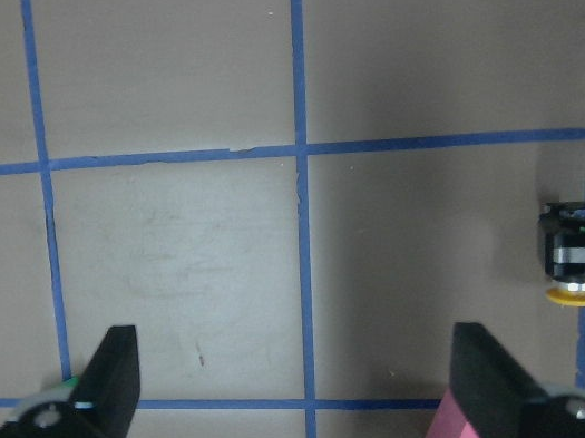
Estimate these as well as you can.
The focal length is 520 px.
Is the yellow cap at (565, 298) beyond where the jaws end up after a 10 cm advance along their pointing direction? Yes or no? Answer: Yes.
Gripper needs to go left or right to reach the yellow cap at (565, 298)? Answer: Right.
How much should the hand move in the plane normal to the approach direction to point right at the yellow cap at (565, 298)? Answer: Right: 23.0 cm, down: 8.5 cm.
